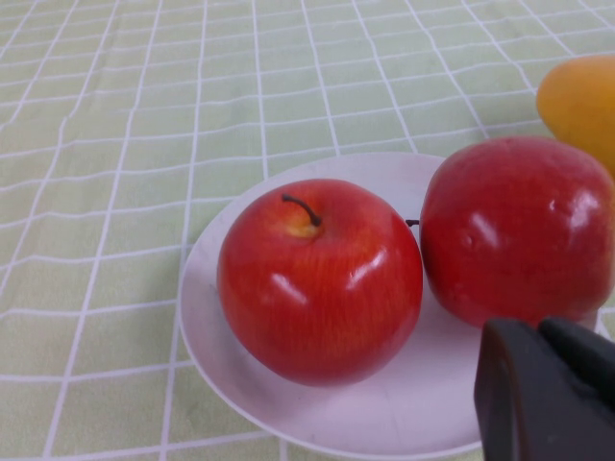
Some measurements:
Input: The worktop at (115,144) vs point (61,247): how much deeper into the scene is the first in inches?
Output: 3 inches
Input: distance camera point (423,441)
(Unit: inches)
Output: 9 inches
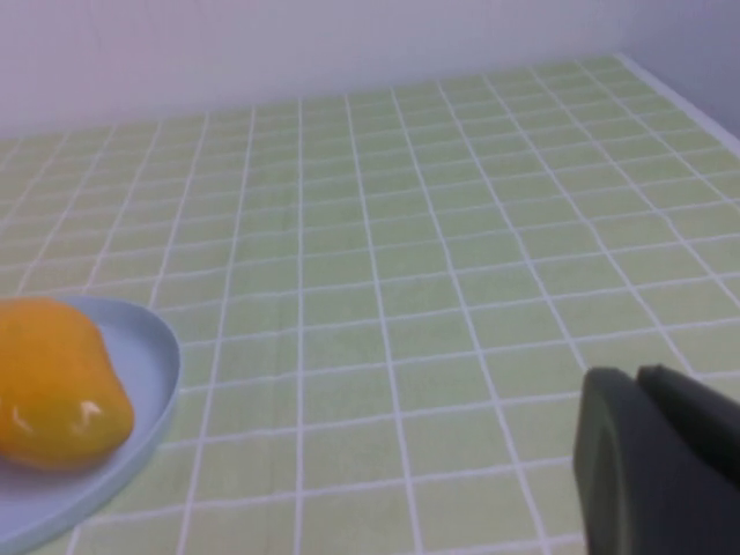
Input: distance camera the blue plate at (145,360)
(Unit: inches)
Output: 16 inches
